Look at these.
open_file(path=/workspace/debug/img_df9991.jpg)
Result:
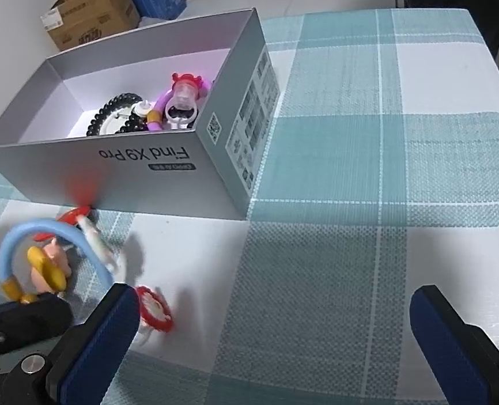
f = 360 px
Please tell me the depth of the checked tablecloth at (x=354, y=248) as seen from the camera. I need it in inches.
5.8 inches
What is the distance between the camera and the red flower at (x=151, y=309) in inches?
5.9 inches
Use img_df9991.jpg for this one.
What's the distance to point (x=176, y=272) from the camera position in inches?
6.7 inches
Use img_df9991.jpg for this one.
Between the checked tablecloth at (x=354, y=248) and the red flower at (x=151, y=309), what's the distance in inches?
3.7 inches
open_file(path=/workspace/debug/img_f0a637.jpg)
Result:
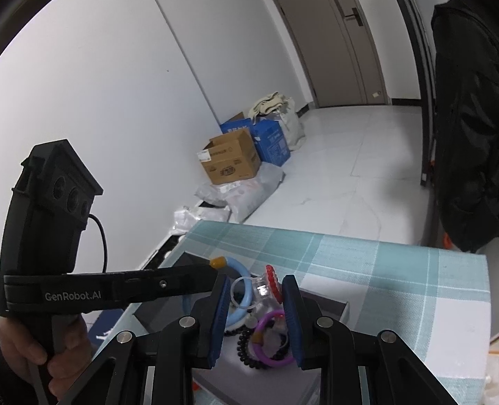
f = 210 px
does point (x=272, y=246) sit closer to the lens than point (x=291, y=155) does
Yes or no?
Yes
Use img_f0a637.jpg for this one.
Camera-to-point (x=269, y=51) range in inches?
64.6 inches
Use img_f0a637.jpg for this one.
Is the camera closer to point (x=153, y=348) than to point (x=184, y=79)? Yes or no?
Yes
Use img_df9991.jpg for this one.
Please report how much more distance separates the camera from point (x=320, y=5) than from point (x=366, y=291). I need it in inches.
36.4 inches
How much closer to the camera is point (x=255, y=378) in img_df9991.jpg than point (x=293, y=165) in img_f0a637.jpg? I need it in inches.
46.9 inches
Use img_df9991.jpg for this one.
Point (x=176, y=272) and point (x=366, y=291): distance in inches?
3.5 inches
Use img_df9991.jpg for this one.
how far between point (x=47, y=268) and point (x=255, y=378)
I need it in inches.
4.8 inches
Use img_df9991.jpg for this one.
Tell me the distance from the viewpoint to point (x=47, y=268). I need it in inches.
6.6 inches
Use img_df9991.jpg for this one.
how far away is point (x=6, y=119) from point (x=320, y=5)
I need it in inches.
44.4 inches
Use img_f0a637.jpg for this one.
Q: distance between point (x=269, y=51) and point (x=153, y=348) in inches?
85.7 inches
